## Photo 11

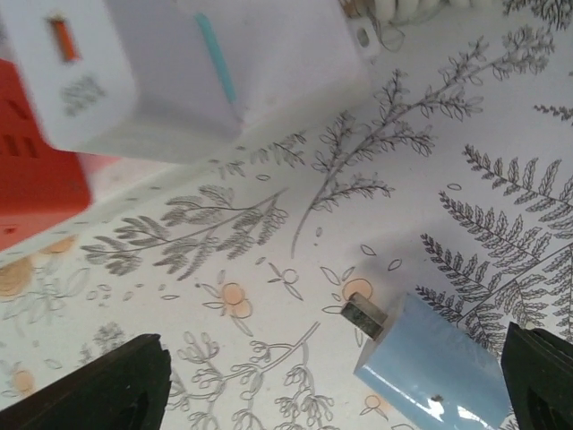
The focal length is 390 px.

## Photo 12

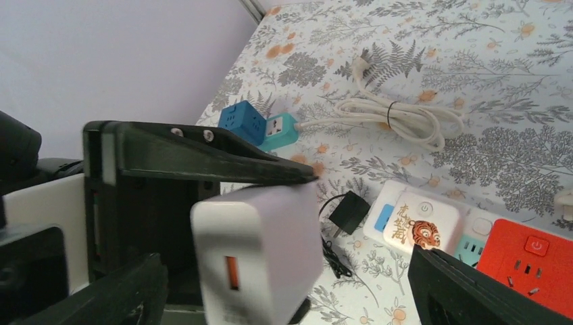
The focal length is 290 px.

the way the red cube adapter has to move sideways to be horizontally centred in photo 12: left.
